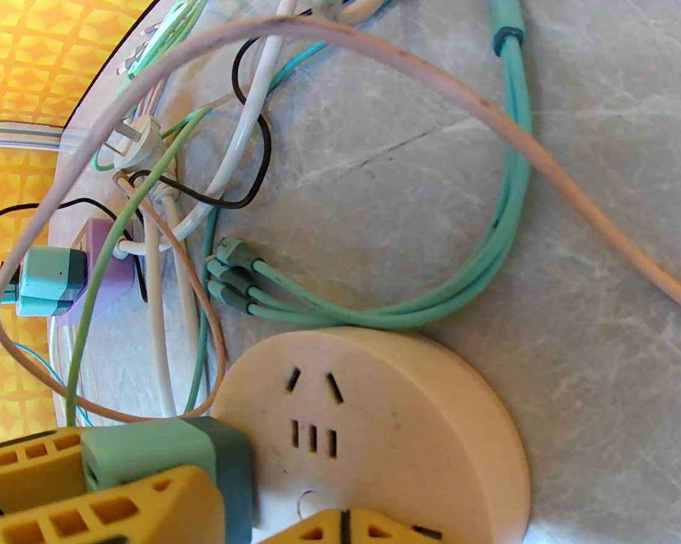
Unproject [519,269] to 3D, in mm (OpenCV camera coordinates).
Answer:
(44, -1, 95)

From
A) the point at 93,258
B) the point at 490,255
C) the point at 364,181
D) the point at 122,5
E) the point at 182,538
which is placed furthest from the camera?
the point at 122,5

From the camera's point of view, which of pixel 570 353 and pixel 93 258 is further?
pixel 93 258

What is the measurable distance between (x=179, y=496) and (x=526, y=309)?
91mm

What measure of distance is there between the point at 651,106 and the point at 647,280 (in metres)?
0.043

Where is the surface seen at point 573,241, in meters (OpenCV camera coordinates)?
(0.055, -0.008, 0.086)

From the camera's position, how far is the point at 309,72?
14.6 centimetres

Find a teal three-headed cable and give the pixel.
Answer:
(515, 215)

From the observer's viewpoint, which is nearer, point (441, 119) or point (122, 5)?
point (441, 119)

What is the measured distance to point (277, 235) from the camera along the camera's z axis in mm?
152

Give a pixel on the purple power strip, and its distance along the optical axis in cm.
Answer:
[115, 278], 23.5 cm

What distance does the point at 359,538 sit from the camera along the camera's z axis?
0.069 metres

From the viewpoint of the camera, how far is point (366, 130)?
12.7 cm

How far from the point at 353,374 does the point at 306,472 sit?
0.031 m

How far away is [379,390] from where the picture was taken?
0.279 ft

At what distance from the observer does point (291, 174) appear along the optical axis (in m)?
0.149

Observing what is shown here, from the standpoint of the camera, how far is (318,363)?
0.316 ft

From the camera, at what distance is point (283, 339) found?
10.4 cm

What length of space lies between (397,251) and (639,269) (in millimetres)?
68
